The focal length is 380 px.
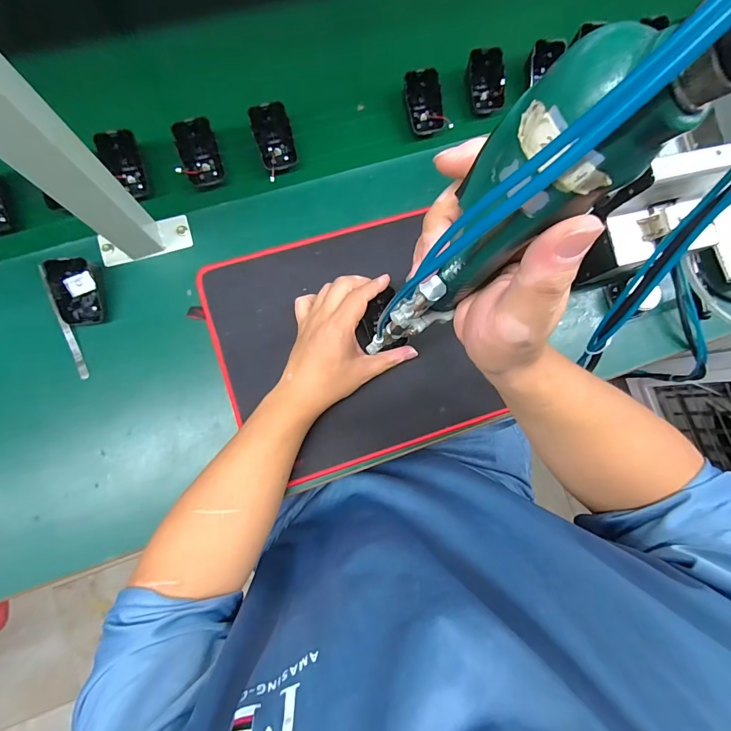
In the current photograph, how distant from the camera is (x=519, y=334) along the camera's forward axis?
0.192 m

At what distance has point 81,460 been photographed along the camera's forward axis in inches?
15.85

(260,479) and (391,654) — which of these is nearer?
(391,654)

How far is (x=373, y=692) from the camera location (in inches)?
8.12

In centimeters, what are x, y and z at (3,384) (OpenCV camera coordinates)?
(-38.5, 2.0, 40.7)

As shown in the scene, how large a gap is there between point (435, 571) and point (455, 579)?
16 millimetres

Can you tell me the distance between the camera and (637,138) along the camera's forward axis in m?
0.111

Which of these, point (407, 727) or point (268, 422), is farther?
point (268, 422)

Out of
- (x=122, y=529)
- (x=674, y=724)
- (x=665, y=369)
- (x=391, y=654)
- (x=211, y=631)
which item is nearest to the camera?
(x=674, y=724)

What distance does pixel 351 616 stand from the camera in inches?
10.31

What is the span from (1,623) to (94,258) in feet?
3.447

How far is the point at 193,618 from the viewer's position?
31.0cm

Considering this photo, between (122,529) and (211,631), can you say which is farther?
(122,529)

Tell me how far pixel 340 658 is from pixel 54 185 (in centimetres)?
39.0

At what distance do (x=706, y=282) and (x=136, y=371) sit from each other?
69.4 centimetres

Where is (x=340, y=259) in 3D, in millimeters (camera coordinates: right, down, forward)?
(-30, -124, 446)

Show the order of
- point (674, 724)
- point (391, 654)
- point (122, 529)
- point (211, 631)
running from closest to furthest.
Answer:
point (674, 724) → point (391, 654) → point (211, 631) → point (122, 529)

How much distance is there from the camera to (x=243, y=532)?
354 mm

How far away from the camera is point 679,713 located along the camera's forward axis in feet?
0.580

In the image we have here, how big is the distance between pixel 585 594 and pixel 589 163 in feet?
0.820

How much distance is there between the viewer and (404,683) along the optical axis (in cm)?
20.3

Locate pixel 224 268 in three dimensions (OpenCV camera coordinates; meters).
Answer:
(-0.159, -0.110, 0.433)

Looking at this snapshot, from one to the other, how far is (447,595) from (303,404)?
0.676ft
